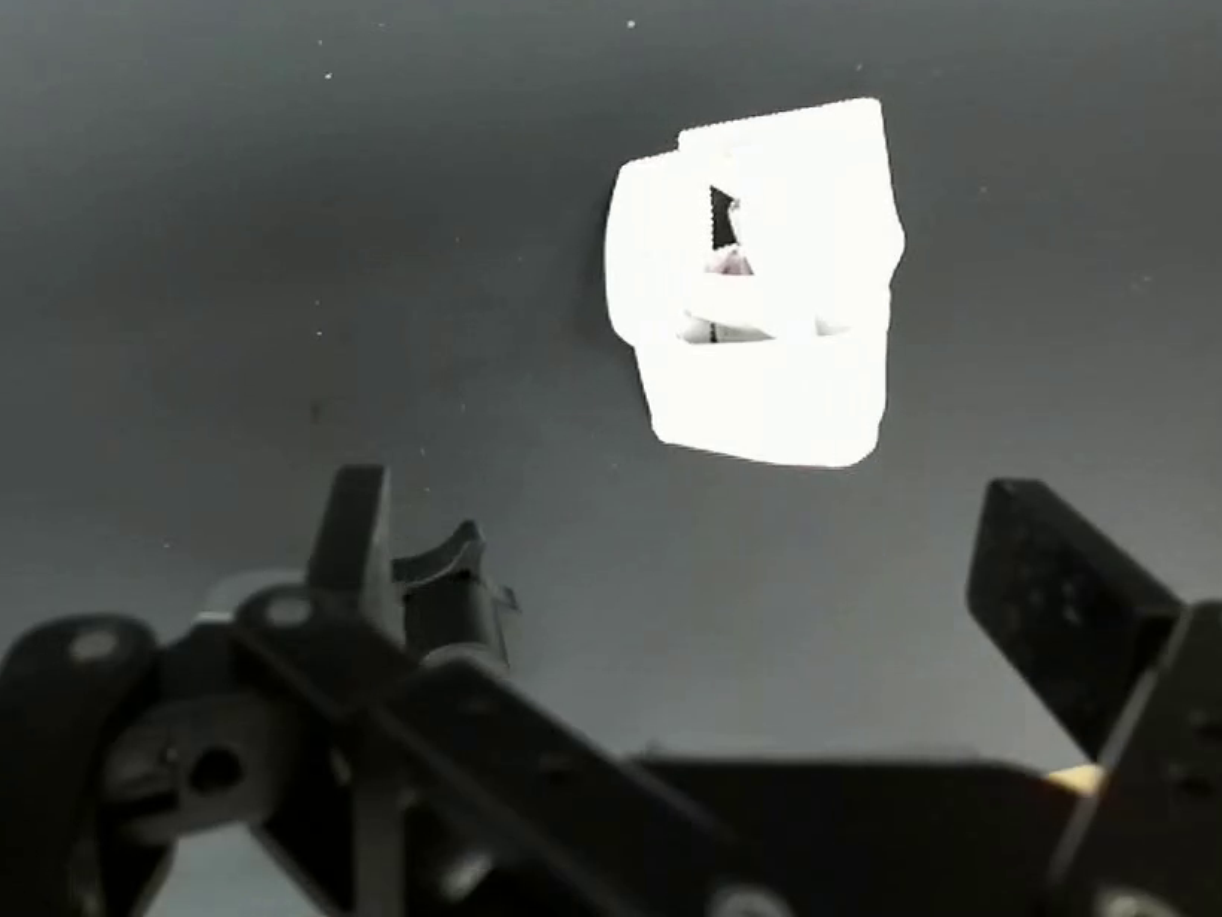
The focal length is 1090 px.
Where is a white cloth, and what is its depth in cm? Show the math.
Position in the image: (751, 322)
Endpoints: (730, 123), (789, 464)
Span in pixels = √((789 - 730)² + (464 - 123)²) = 346 px
Physical span ≈ 14.8 cm
Distance from the camera = focal length · physical span / span in pixels = 1090 · 14.8 / 346 = 46.6 cm
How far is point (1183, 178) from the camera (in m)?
0.508
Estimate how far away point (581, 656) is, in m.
0.589
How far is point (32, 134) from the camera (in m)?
0.423
